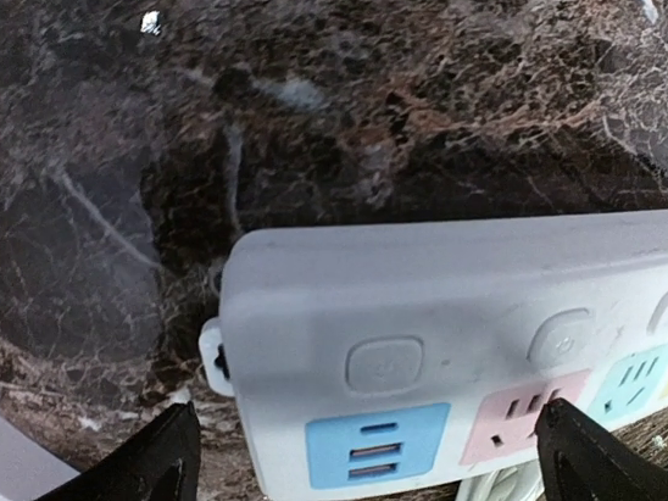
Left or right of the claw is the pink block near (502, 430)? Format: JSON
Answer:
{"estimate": "right"}
